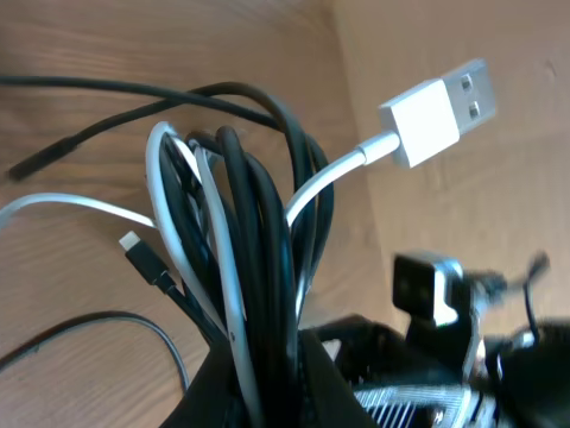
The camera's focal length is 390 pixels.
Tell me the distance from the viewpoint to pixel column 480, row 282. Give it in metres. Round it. 0.25 m
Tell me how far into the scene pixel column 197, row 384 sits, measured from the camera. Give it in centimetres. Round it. 7 cm
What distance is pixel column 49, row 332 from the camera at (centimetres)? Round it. 24 cm
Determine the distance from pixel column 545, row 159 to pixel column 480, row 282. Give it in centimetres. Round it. 62 cm
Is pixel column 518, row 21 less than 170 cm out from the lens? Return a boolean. True
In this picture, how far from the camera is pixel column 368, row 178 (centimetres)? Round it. 88 cm
